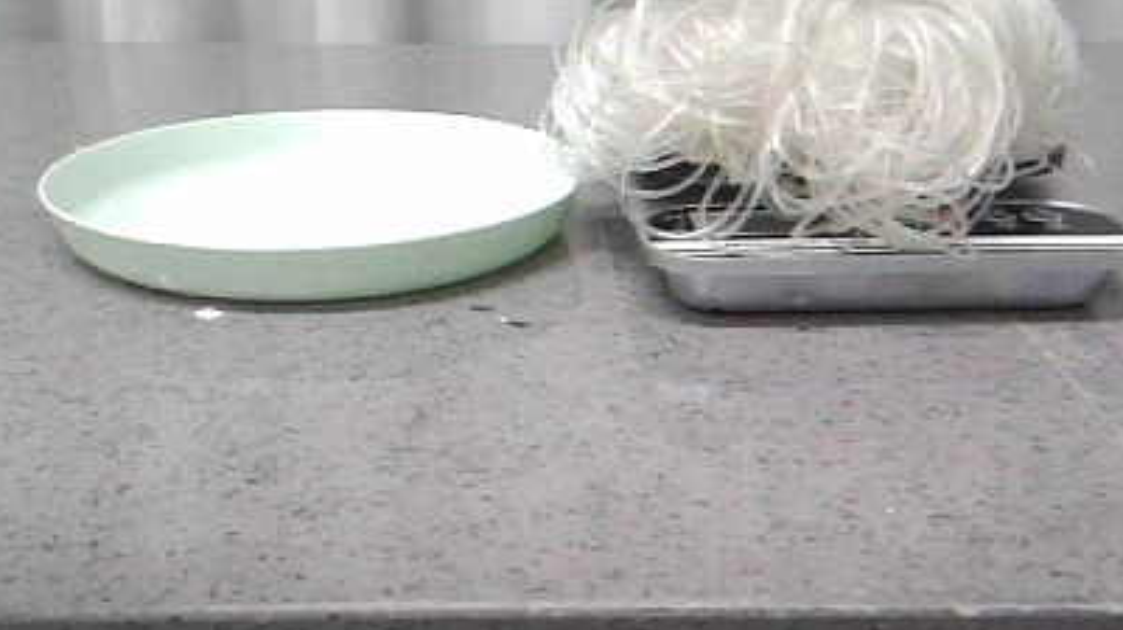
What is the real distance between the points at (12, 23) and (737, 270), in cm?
66.3
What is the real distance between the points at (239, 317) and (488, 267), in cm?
7.8
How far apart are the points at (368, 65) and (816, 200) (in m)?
0.536
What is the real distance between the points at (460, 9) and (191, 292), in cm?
54.7
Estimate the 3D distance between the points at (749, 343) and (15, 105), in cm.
66.3
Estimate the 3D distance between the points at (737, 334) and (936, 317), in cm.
5.8
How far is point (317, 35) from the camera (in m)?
0.850
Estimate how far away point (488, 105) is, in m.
0.891
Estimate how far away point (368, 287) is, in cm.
40.4
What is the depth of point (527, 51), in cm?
85.2
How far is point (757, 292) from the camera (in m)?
0.391
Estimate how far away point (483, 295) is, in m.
0.427
